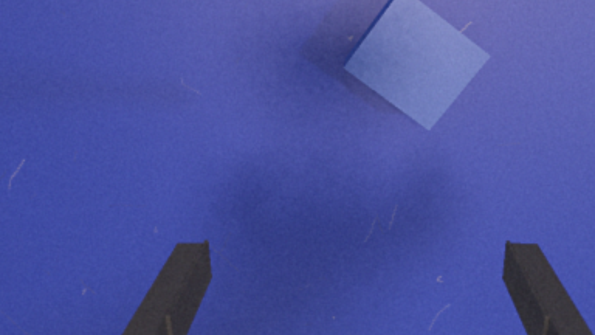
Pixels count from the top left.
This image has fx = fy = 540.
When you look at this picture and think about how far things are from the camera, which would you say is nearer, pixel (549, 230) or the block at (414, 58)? block at (414, 58)
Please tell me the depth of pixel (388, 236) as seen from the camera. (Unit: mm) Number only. 273
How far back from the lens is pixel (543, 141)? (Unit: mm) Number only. 246
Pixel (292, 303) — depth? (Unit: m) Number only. 0.293
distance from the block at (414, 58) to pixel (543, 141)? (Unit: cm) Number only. 8.1
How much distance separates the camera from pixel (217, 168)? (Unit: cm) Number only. 27.0
